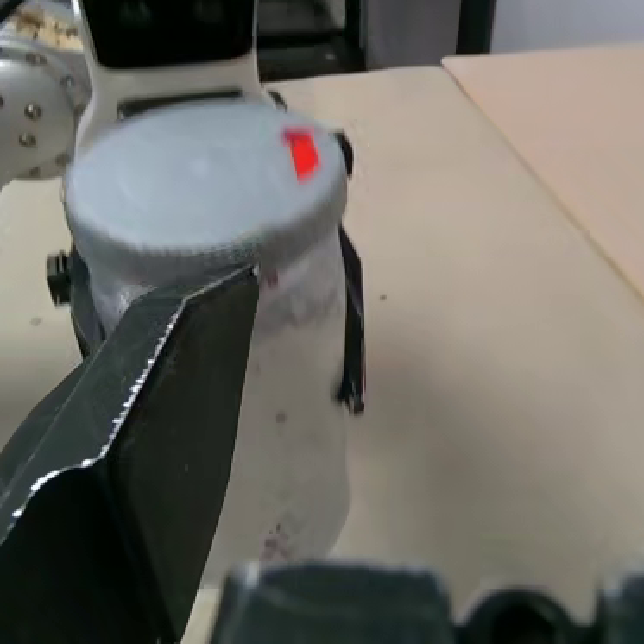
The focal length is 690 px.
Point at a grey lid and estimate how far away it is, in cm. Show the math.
Pixel: (189, 187)
Edge pixels: (66, 210), (344, 166)
Size in the image = sqrt((344 - 66)**2 + (210 - 166)**2) = 281 px
Actual size ~ 5.2 cm
Distance = focal length * actual size / size in the image = 690 * 5.2 / 281 = 12.8 cm
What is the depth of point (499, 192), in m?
0.527
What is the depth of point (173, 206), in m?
0.122
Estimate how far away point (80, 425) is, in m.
0.061
